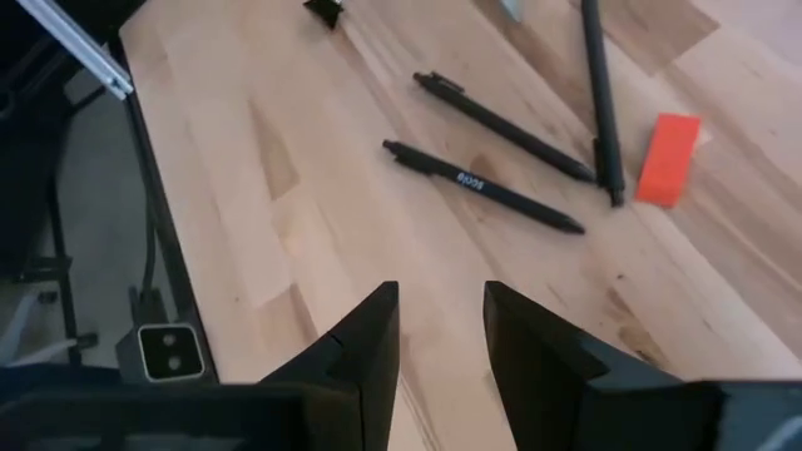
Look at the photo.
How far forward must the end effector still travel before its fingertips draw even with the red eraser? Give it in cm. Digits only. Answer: 10.9
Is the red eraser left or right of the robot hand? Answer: right
